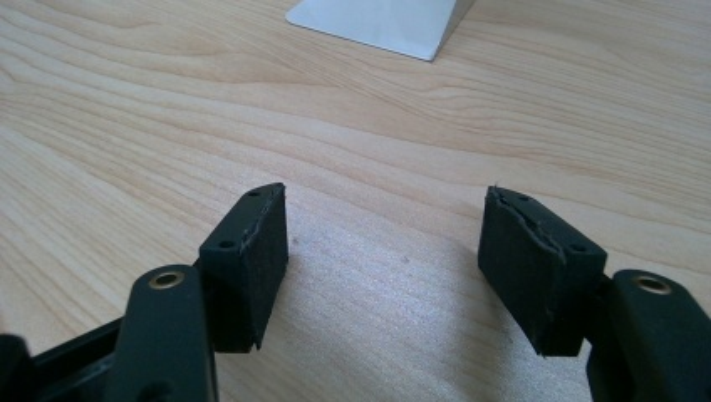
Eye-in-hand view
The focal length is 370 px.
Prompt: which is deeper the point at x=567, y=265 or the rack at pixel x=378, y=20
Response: The rack at pixel x=378, y=20 is more distant.

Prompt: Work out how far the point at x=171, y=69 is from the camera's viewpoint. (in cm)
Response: It's 16.2cm away.

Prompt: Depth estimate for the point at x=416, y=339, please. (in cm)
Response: 9.3cm.

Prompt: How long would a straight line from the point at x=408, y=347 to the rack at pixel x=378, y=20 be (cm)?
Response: Straight line: 16.2cm.

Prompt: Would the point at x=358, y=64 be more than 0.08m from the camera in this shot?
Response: Yes

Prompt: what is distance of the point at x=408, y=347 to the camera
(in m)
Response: About 0.092m.

